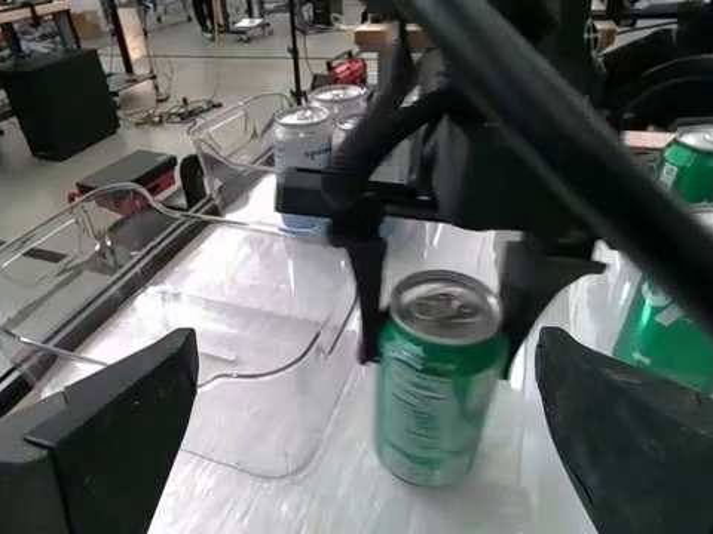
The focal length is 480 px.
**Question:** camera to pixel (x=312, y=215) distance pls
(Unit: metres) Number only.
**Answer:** 0.213

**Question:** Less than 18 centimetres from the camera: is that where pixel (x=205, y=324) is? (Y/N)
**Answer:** N.

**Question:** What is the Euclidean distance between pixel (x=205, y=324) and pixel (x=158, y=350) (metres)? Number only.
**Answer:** 0.340

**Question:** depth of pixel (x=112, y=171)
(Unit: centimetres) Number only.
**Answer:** 200.4

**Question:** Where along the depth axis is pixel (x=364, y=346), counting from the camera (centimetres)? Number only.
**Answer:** 24.0

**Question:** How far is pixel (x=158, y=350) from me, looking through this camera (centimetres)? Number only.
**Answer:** 8.9

